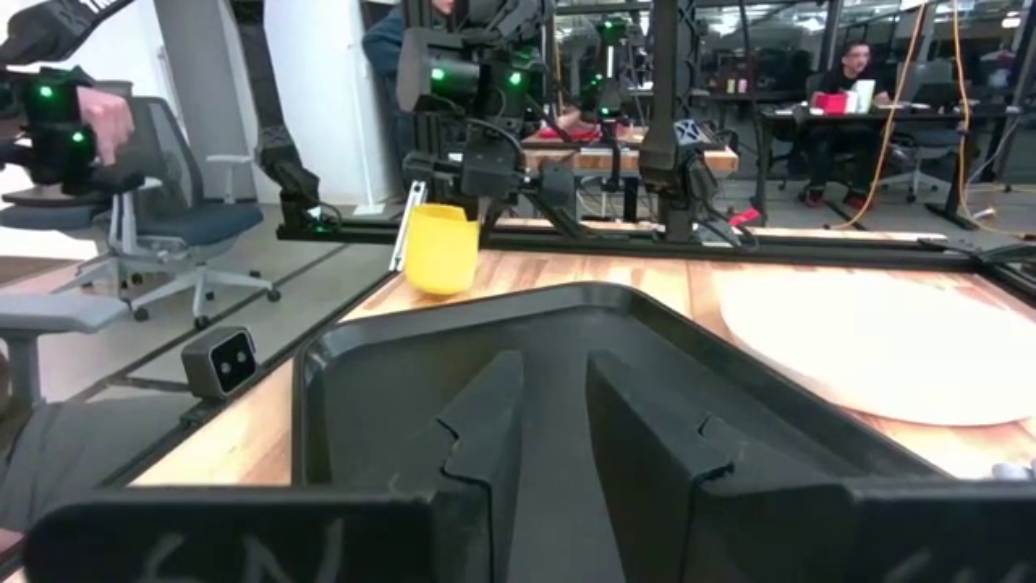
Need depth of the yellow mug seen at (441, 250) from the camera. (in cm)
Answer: The yellow mug seen at (441, 250) sits about 59.3 centimeters away.
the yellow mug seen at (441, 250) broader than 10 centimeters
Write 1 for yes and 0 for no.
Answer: 0
